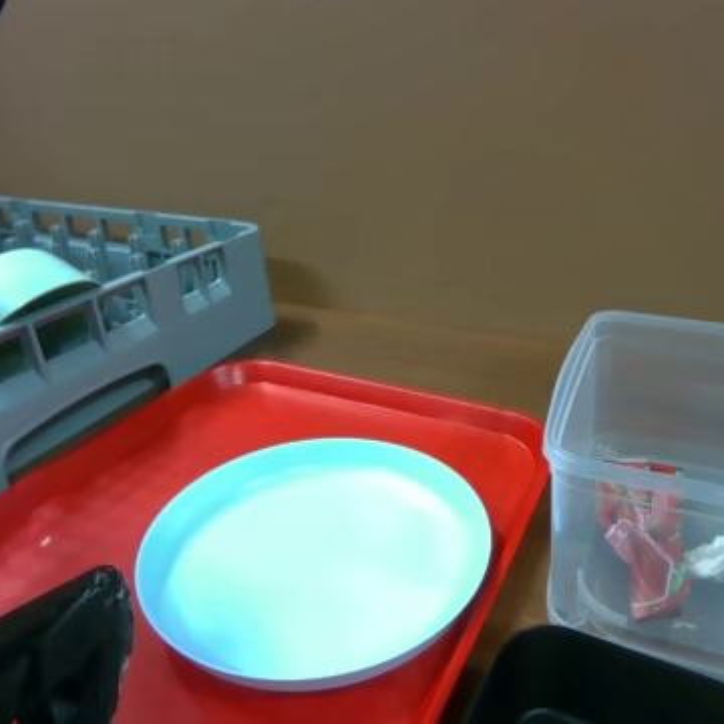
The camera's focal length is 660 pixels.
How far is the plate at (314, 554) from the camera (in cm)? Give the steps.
Real span ≈ 17.8 cm
Opposite edges: (137, 565), (487, 565)
Span in pixels = 487 - 137 = 350 px
Distance = focal length × real span / span in pixels = 660 × 17.8 / 350 = 33.6 cm
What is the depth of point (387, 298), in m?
0.680
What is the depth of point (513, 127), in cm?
56.6
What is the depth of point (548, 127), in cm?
55.6
